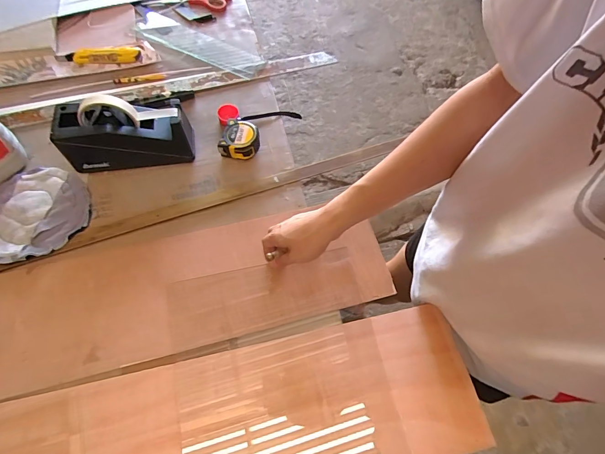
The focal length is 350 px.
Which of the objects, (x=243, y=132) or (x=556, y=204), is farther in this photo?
(x=243, y=132)

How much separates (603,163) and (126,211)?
615 mm

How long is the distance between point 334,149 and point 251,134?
1055 mm

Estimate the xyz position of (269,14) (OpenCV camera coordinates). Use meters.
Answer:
(-0.190, -1.226, 2.028)

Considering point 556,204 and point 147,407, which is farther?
point 147,407

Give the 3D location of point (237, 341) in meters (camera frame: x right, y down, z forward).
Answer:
(-0.098, 0.172, 0.528)

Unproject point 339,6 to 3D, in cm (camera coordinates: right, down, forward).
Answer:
(22.1, -132.0, 210.3)

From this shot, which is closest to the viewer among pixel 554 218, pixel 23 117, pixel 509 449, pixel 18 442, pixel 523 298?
pixel 554 218

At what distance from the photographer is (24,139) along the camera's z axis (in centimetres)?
64.2

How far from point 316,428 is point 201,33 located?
31.71 inches

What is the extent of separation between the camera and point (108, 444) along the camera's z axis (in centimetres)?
44.7

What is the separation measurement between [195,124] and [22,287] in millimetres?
393

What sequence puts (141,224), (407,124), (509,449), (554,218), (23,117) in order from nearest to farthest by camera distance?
1. (554,218)
2. (141,224)
3. (23,117)
4. (509,449)
5. (407,124)

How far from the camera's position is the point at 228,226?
587 mm

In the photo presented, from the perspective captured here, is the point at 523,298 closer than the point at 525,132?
No

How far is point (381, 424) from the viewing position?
474 millimetres

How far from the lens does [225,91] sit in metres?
0.718

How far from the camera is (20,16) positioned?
2.750 feet

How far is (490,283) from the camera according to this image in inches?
13.89

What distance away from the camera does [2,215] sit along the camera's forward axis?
566 millimetres

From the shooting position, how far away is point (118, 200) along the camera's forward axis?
0.603m

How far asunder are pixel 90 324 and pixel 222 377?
20.8 centimetres

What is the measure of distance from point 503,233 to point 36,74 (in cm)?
87.0
